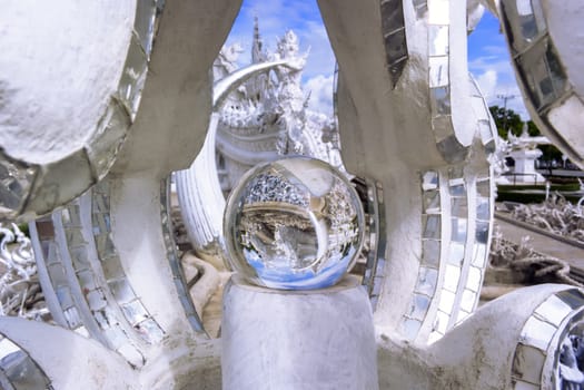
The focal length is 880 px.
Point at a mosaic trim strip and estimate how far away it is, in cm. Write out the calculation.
Pixel: (426, 255)
Edges: (413, 338), (435, 171)
Span in the image = √((435 − 413)² + (338 − 171)²) = 168 px
Physical span ≈ 11.2 cm
Distance from the camera = focal length × physical span / span in the image = 880 × 11.2 / 168 = 58.7 cm
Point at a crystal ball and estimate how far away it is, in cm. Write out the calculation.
Pixel: (293, 225)
Edges: (225, 237), (363, 213)
Span in the image = √((363 − 225)² + (237 − 213)²) = 140 px
Physical span ≈ 7.9 cm
Distance from the camera = focal length × physical span / span in the image = 880 × 7.9 / 140 = 49.7 cm
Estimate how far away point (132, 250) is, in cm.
57.8
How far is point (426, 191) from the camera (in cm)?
58.6
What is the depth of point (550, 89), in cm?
44.3
